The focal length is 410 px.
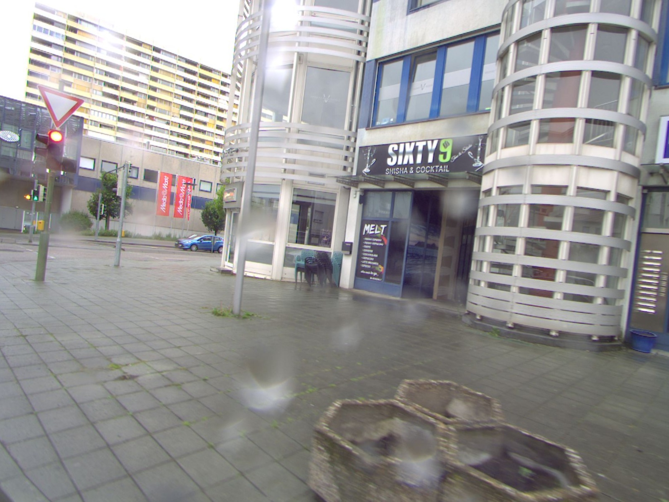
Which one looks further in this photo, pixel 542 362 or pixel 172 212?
pixel 172 212

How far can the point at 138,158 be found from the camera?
182ft

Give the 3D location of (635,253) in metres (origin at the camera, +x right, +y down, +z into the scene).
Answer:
(5.92, 0.05, 7.77)

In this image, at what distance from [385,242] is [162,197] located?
148ft

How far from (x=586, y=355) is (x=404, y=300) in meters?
5.62

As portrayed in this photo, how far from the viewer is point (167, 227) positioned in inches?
2283

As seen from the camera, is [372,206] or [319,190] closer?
[372,206]

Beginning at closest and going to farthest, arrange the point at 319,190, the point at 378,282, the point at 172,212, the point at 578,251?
the point at 578,251 → the point at 378,282 → the point at 319,190 → the point at 172,212

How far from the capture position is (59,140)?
44628 mm

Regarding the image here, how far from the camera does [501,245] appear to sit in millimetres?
9489

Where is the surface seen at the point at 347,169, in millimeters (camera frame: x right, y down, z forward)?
(452, -2650, 14023)

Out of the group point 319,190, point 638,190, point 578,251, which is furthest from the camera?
point 319,190

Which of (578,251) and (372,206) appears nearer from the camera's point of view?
(578,251)

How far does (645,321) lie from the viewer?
7.63 m

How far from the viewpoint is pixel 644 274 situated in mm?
7727

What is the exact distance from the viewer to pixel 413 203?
11.8 metres

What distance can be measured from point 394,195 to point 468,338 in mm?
6265

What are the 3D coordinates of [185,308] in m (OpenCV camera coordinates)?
(-2.60, 0.97, 7.38)

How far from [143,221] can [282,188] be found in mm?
48223

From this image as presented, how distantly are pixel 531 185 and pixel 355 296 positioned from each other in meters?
5.65

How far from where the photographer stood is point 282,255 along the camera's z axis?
1413 centimetres

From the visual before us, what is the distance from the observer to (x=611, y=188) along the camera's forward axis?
6.85 metres

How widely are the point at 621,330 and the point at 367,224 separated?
7.39 m
